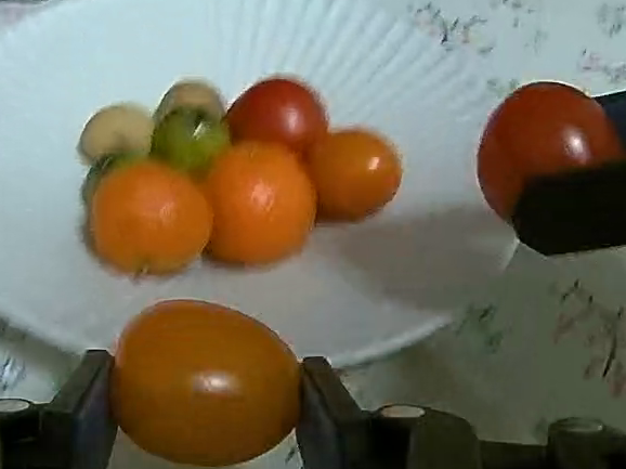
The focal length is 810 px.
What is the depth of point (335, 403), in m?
0.119
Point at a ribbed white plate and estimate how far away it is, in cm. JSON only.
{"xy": [402, 54], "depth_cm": 32.4}
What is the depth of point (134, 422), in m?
0.136
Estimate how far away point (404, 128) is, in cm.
30.5
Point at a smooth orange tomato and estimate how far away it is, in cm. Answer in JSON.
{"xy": [204, 380], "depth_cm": 13.3}
